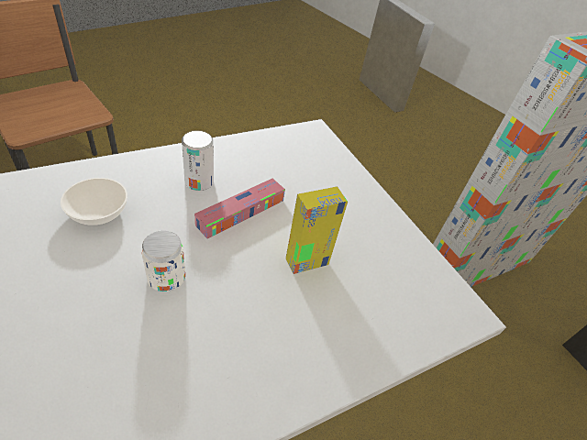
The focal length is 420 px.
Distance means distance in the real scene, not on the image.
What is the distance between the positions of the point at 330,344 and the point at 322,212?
23.1cm

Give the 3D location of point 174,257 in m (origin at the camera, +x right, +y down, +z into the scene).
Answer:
(-0.200, 0.063, 0.707)

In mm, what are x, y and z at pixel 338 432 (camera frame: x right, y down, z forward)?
(166, 777, 1535)

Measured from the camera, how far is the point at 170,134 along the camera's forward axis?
2644mm

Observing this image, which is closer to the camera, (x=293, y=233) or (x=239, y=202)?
(x=293, y=233)

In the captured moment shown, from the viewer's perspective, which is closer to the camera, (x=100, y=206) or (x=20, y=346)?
(x=20, y=346)

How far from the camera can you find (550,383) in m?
1.780

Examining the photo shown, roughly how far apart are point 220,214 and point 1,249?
40.7 centimetres

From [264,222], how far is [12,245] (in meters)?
0.484

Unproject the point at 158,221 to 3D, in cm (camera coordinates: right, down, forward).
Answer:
(-28.3, 0.3, 87.6)

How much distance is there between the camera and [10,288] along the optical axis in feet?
2.385

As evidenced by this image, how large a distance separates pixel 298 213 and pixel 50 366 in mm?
459

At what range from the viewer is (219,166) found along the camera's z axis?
1025 mm

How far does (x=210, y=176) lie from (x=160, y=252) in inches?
11.33

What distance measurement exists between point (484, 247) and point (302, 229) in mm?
1320

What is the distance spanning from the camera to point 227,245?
33.69 inches

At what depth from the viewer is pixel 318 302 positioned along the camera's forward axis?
0.787 m

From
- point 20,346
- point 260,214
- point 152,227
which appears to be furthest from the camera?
point 260,214

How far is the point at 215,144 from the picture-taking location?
1.084 m

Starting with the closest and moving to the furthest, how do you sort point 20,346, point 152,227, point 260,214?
point 20,346 → point 152,227 → point 260,214

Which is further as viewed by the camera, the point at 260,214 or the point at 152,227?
the point at 260,214

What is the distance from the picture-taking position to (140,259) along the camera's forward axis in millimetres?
803

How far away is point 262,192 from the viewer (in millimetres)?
924
